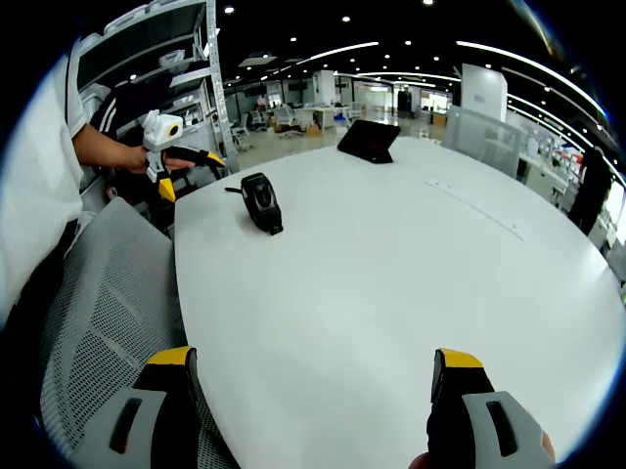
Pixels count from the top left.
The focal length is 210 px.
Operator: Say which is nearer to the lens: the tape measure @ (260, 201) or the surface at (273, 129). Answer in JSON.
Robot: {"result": "tape measure @ (260, 201)"}
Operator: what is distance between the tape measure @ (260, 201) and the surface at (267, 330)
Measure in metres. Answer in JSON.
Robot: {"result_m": 0.199}
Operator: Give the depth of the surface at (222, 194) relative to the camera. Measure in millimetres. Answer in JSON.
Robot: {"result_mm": 471}
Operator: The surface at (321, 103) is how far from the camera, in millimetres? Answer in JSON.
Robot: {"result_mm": 4354}
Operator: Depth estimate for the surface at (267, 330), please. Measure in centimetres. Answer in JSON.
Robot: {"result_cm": 20.5}
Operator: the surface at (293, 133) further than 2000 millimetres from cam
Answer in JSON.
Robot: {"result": true}
